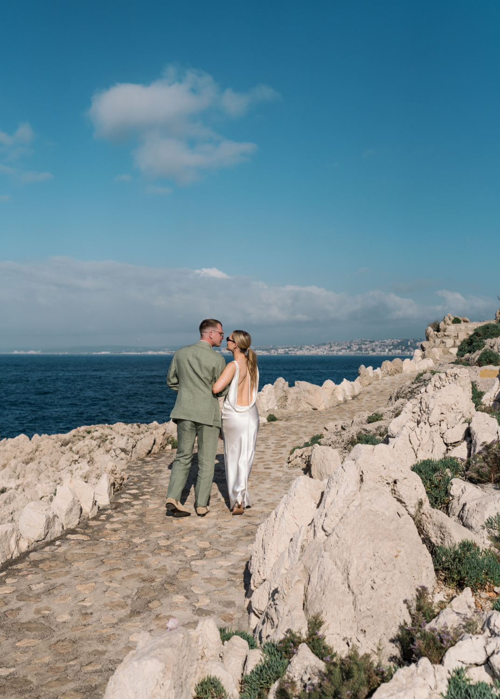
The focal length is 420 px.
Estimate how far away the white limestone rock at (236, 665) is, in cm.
287.1
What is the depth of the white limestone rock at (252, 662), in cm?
278.5
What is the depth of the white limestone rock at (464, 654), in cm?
231.1
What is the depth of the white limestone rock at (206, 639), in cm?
287.7
